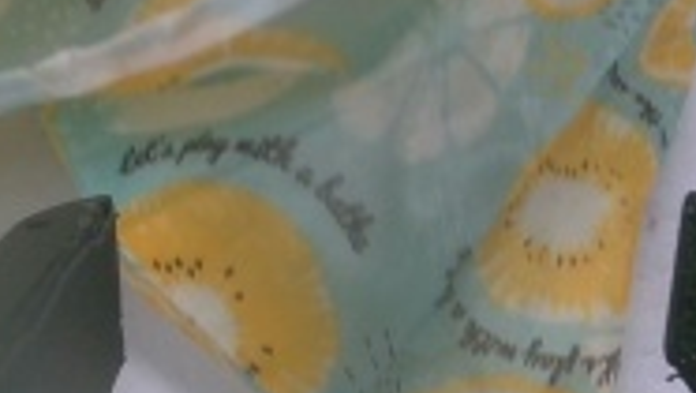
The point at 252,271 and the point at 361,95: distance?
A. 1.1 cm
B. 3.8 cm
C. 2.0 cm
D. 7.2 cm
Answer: B
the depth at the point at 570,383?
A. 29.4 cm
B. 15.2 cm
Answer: B
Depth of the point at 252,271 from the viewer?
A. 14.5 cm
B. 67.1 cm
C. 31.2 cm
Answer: A
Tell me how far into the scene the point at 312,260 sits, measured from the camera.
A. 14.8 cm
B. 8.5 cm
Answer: A
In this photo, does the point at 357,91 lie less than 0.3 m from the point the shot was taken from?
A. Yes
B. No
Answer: A
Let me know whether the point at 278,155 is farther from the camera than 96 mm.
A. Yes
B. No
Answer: A
